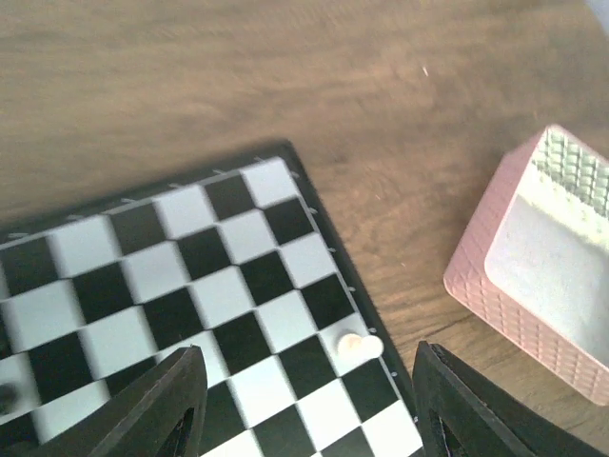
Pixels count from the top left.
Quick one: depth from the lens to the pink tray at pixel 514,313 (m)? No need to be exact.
0.27 m.
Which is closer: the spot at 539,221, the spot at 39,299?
The spot at 39,299.
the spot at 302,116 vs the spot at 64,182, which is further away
The spot at 302,116.
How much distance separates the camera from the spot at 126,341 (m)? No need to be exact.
0.22 m.
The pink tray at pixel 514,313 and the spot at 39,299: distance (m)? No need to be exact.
0.31 m.
